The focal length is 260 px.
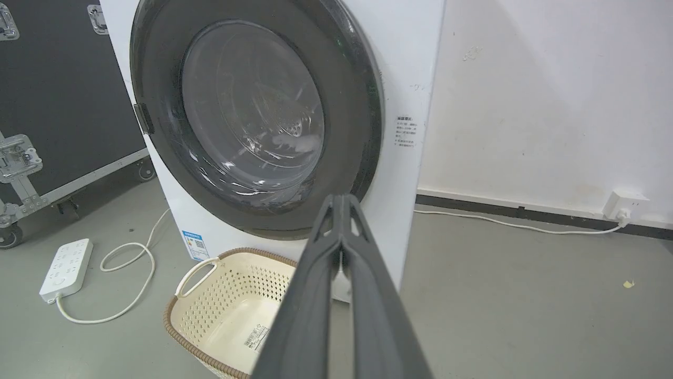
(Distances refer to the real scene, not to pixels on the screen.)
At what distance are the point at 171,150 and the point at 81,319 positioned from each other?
0.54 meters

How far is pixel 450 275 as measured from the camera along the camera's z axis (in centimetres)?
74.0

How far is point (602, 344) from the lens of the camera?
54.5 cm

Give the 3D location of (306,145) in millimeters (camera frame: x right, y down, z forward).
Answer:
(-55, -81, 490)

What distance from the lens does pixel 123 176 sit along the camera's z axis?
1316 millimetres

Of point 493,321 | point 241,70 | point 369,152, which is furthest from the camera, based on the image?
point 493,321

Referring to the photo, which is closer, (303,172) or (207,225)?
(303,172)

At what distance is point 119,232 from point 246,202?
0.77 meters

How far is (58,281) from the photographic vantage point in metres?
0.70

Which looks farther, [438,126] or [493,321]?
[438,126]

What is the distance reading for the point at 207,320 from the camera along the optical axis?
58.8cm

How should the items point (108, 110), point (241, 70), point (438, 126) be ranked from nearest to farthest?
point (241, 70) < point (438, 126) < point (108, 110)

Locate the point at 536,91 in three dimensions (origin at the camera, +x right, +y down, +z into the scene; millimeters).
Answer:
(599, -289, 750)

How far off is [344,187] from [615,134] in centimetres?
89.8

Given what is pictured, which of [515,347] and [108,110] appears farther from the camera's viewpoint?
[108,110]

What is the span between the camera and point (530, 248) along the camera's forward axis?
0.81 m

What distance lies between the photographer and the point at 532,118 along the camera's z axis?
786mm

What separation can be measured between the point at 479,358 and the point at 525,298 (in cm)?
23.2

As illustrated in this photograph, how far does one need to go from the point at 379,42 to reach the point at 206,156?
41.2 centimetres

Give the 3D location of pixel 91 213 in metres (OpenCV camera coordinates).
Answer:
(-1.035, 0.108, 1.051)

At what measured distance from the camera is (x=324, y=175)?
0.44 meters

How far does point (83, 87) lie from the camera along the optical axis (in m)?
0.92

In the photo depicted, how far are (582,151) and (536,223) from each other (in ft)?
0.92
